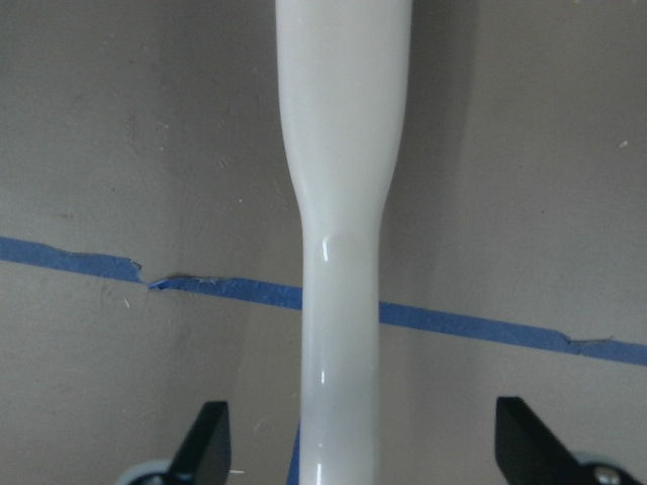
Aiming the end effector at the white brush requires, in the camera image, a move up.
